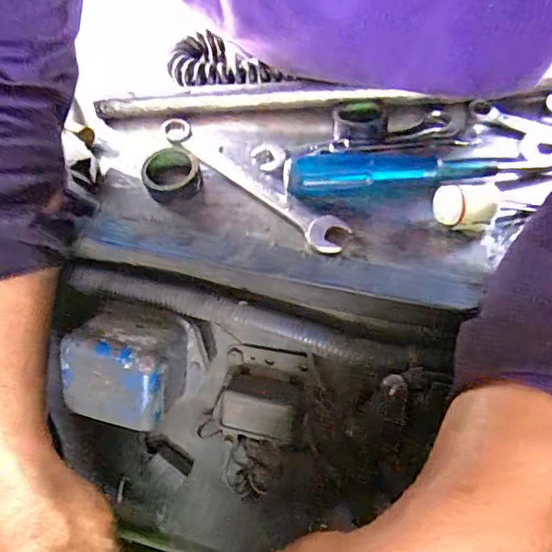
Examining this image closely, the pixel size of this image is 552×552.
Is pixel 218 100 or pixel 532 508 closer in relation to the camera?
pixel 532 508

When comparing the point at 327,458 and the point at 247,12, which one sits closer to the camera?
the point at 247,12

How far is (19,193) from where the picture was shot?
286mm

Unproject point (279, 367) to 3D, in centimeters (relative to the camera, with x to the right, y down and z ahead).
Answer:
(0.2, 6.2, 34.9)

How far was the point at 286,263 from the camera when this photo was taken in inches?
12.76

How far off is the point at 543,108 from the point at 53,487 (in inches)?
16.34

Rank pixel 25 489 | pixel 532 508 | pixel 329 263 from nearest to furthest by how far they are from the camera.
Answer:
pixel 532 508 < pixel 25 489 < pixel 329 263

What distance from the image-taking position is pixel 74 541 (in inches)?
10.80

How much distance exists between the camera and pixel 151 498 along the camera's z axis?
393 mm

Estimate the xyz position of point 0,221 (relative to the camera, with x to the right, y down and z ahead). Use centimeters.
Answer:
(-15.0, -3.0, 27.9)

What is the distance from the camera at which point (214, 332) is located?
13.99 inches

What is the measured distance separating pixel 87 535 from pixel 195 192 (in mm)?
222

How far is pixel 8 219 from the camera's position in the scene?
28.1 cm

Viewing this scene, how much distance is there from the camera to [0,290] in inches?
11.06

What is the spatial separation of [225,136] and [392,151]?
0.135 m

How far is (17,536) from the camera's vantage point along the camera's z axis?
264 millimetres

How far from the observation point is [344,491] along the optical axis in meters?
0.334

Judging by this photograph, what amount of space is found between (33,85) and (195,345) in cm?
18.4

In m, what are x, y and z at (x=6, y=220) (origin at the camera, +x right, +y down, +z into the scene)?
(-0.148, -0.031, 0.281)

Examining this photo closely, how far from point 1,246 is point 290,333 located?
171 millimetres

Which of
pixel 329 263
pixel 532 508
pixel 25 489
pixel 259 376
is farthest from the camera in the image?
pixel 259 376

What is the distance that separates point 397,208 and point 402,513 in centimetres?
20.1
